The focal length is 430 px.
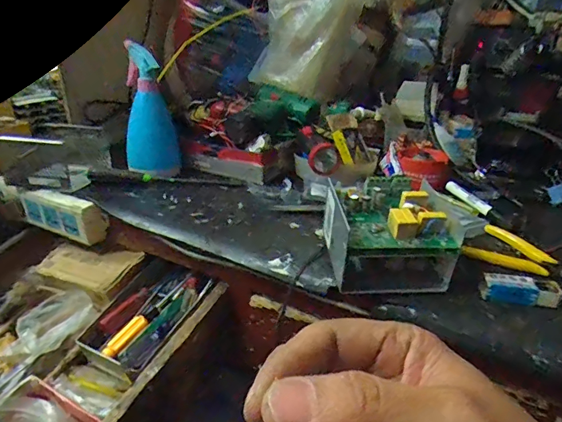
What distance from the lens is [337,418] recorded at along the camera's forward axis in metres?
0.126

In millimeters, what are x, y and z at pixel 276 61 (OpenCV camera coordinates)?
(-8, -289, 831)

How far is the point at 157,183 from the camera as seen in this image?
0.657 metres

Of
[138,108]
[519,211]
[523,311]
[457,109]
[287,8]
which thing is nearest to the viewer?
[523,311]

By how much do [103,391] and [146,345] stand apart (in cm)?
6.6

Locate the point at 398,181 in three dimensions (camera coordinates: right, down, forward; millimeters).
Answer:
(129, -32, 473)

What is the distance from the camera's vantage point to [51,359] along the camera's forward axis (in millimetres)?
542

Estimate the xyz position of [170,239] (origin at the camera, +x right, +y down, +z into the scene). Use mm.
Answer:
(-140, 36, 545)

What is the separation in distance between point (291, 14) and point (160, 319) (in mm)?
578

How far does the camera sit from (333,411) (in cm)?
12.7

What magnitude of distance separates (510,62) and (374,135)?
313 mm

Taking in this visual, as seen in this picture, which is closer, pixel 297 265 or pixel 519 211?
pixel 297 265

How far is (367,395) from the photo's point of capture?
0.421 ft

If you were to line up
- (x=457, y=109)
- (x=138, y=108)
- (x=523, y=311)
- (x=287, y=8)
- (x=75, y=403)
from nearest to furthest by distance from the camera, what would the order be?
(x=523, y=311), (x=75, y=403), (x=138, y=108), (x=287, y=8), (x=457, y=109)

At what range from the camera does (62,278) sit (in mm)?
592

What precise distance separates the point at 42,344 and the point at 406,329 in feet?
1.645

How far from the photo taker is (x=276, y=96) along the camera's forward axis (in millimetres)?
758

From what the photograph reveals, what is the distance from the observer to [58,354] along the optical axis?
0.548 metres

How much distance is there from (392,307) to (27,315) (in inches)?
17.92

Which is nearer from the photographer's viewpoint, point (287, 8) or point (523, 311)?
point (523, 311)

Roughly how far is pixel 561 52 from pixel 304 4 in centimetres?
44.3

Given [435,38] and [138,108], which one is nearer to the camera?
[138,108]

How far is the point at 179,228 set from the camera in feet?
1.836
